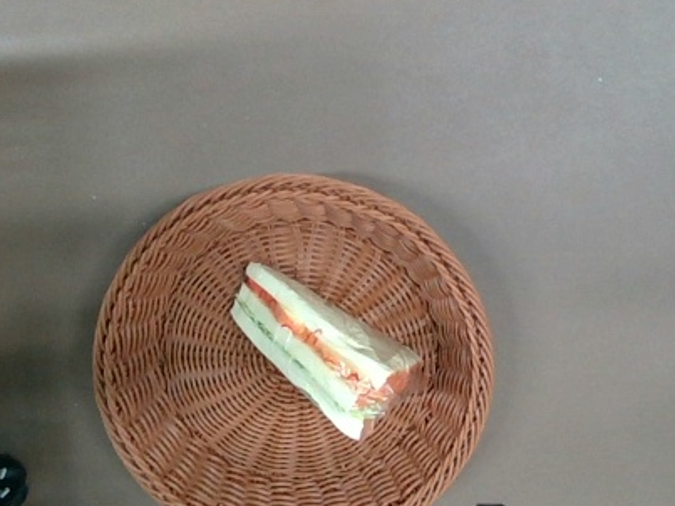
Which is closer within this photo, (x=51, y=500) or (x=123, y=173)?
(x=123, y=173)

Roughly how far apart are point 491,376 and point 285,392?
0.538ft

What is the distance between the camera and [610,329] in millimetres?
519

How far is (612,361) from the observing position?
0.524 metres

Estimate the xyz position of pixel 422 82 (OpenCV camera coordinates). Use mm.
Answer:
(65, -129, 489)

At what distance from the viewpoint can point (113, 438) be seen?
1.604 feet

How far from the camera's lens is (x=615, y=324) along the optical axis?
518mm

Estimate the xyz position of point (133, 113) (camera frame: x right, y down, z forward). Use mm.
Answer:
(-153, -105, 500)

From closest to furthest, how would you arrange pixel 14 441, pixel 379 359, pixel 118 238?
1. pixel 379 359
2. pixel 118 238
3. pixel 14 441

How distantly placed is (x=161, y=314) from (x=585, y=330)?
33.9 centimetres

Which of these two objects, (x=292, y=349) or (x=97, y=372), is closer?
(x=292, y=349)

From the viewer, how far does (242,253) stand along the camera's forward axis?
1.649 ft

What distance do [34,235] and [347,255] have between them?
244 mm

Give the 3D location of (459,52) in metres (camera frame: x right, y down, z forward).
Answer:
(0.092, -0.151, 0.483)

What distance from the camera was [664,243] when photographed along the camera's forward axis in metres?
0.505

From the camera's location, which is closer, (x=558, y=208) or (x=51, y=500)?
(x=558, y=208)

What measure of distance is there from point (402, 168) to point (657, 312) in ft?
0.792

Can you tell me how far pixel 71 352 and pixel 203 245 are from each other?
0.148m

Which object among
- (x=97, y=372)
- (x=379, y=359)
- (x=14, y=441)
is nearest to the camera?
(x=379, y=359)

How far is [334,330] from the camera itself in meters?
0.429

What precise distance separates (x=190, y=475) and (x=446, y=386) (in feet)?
0.698

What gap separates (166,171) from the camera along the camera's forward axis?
507 millimetres

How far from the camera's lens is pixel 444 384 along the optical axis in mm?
504
